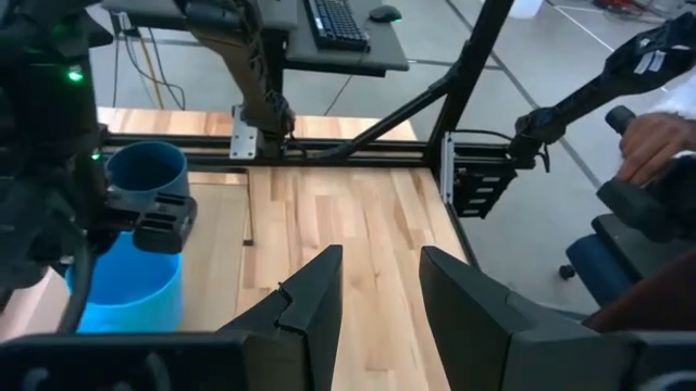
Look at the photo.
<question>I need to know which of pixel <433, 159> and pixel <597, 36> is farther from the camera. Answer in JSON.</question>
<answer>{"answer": "pixel <597, 36>"}</answer>
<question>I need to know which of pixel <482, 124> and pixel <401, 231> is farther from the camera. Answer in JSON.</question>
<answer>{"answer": "pixel <482, 124>"}</answer>
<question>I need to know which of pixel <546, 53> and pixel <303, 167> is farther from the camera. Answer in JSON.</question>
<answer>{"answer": "pixel <546, 53>"}</answer>
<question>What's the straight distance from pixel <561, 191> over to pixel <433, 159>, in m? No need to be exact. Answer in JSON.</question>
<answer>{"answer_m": 1.8}</answer>
